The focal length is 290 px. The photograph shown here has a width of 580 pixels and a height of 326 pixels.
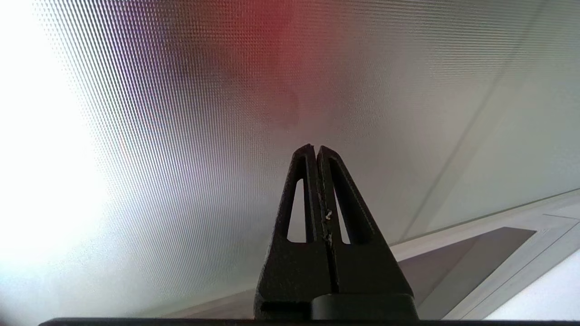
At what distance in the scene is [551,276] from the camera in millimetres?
468

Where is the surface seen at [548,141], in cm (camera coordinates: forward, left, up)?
(33.4, -29.7, 2.4)

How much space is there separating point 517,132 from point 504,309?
0.424 meters

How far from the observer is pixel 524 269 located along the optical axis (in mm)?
495

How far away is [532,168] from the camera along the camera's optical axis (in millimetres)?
358

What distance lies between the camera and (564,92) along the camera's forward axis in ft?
0.961

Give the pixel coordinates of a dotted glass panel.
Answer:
(226, 90)

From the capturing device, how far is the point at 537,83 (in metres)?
0.278

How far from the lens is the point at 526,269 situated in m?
0.493

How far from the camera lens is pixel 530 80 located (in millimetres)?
275

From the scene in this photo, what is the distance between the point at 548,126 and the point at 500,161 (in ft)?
0.194

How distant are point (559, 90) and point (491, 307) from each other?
0.473 meters

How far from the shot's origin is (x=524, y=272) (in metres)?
0.498

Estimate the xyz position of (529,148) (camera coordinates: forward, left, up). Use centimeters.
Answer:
(33.6, -27.7, 1.6)
